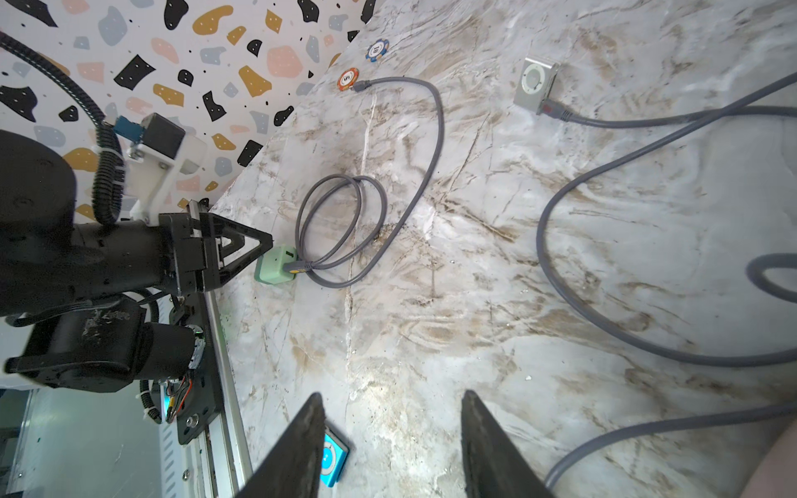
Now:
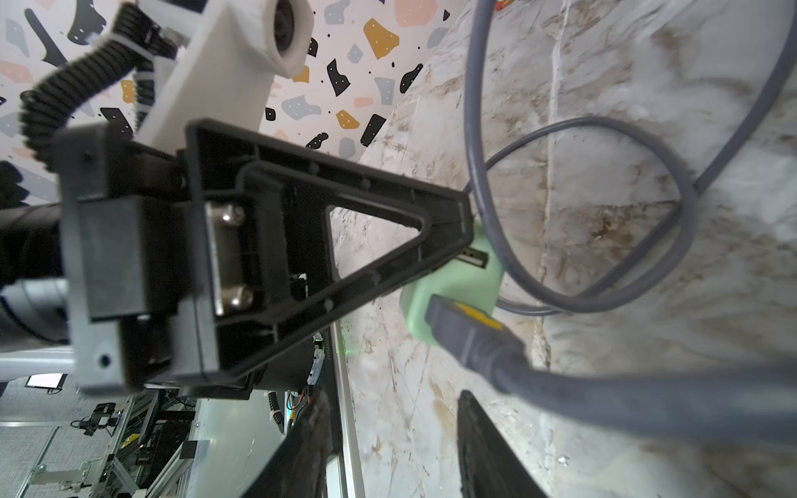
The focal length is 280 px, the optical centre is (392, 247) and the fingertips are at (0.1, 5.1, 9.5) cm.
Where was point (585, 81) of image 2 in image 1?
[377, 154]
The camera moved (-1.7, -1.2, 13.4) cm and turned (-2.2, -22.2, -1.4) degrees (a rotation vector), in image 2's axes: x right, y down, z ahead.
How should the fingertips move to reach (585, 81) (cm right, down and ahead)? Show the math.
Match in image 1: (377, 154)
Lens distortion: small
Without the rotation = (377, 154) rotated by (2.2, 22.2, 1.4) degrees = (492, 137)
Parallax in x = 492 - 585 = -93 px
Pixels from centre = 492 - 392 = 100 px
Depth = (focal length · move right - pixels from centre · move ahead) / parallax = (280 · (-1.7) - 100 · 13.4) / (-93) = (-476 - 1340) / (-93) = -1816 / (-93) = 19.5 cm
Right of the camera ≈ 13.4 cm
Down from the camera ≈ -10.8 cm
Offset = (right, down, depth) - fingertips = (13.4, -10.8, 19.5) - (0.1, 5.1, 9.5) = (13.3, -15.9, 10.0) cm
Is that point where the fingertips would close? no
